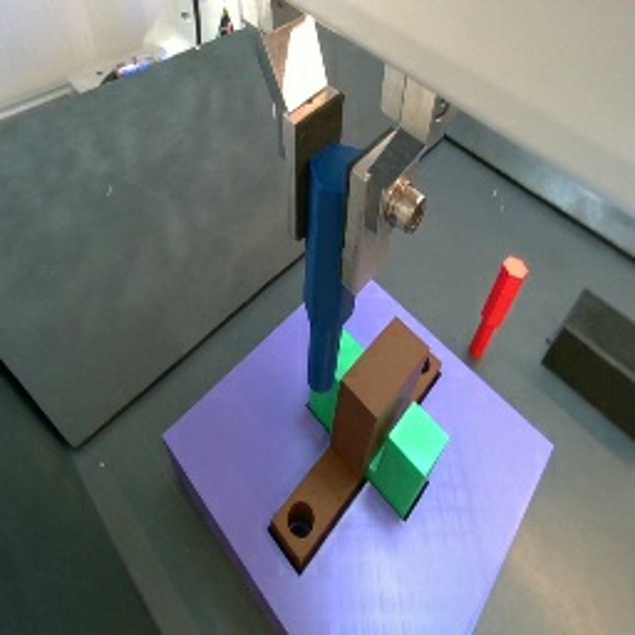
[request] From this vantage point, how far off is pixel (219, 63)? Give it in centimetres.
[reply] Roughly 42.4 centimetres from the viewpoint.
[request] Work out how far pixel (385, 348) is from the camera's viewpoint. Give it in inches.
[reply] 10.3 inches or so.
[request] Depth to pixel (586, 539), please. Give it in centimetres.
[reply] That's 34.1 centimetres.
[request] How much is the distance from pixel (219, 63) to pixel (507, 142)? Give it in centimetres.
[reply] Around 46.0 centimetres.
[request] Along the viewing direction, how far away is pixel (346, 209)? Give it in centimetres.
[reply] Around 13.1 centimetres.
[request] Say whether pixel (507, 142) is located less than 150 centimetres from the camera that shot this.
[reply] yes
